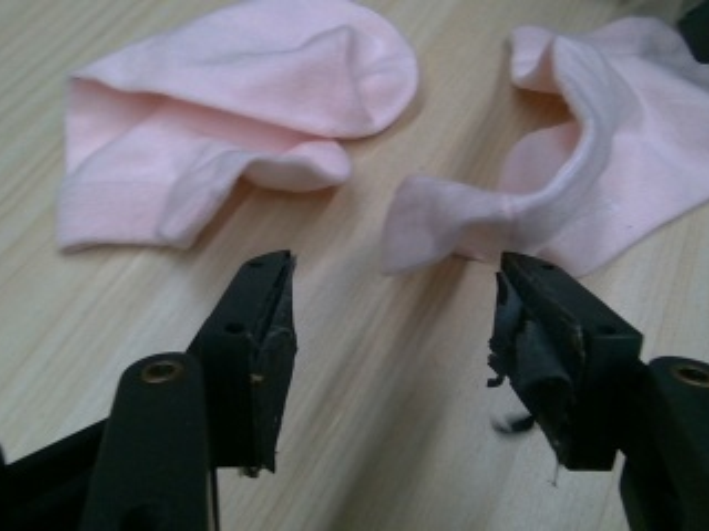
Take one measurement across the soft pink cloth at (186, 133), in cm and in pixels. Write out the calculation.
Actual size ≈ 12.6 cm
Edges: (63, 184), (405, 44)
Apparent size = √((405 - 63)² + (184 - 44)²) = 370 px
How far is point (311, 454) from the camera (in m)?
0.122
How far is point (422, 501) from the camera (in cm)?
11.8
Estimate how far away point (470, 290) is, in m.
0.143
